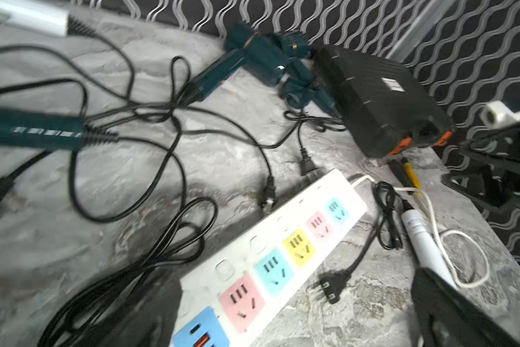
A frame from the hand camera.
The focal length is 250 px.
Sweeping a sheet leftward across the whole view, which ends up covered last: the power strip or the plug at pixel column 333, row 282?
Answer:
the power strip
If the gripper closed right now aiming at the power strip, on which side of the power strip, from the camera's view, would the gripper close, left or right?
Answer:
right
